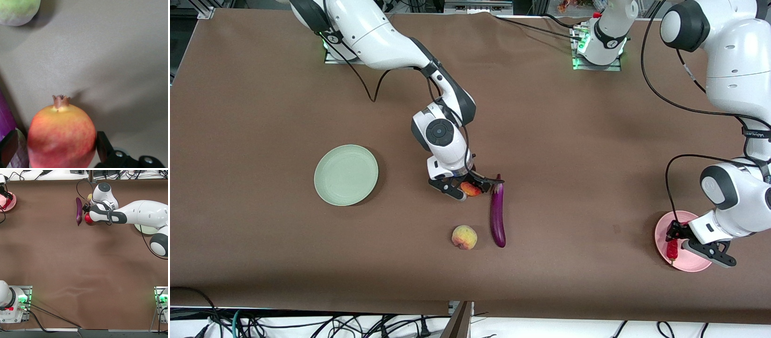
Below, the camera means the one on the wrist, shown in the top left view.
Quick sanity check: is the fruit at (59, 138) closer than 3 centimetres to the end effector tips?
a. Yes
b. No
b
